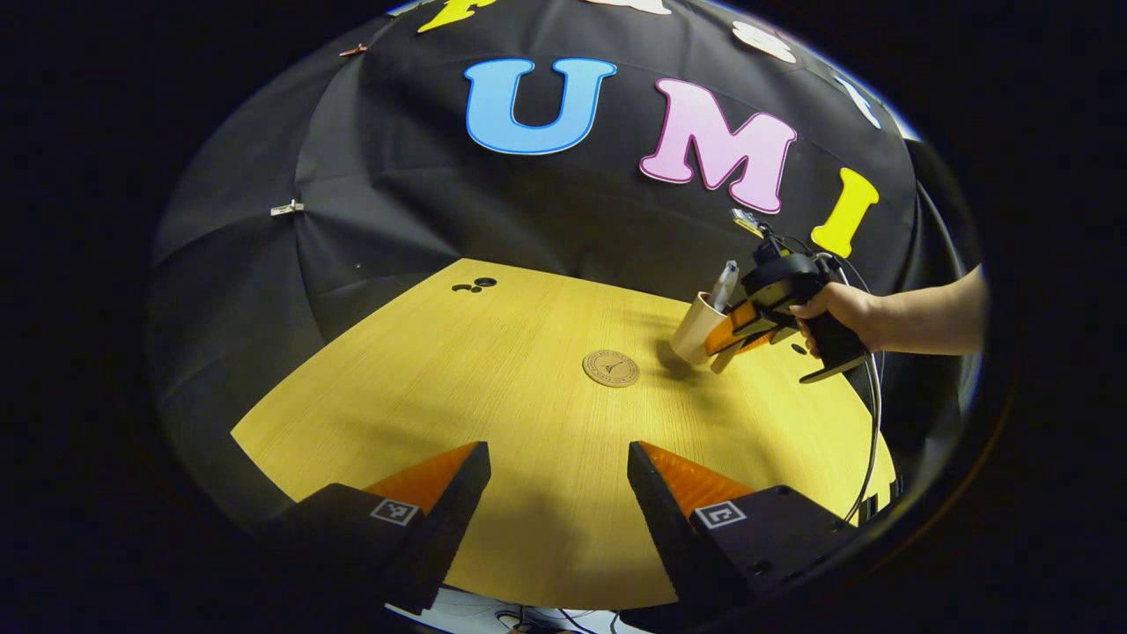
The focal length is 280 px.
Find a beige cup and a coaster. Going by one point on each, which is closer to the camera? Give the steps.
Beige cup: at (702, 318), depth ≈ 37.7 cm
Coaster: at (608, 366), depth ≈ 43.1 cm
Comparison: 37.7 < 43.1
Closer to the camera: beige cup
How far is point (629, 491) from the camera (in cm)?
23.9
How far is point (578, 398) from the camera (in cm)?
36.1
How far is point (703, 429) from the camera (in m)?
0.33
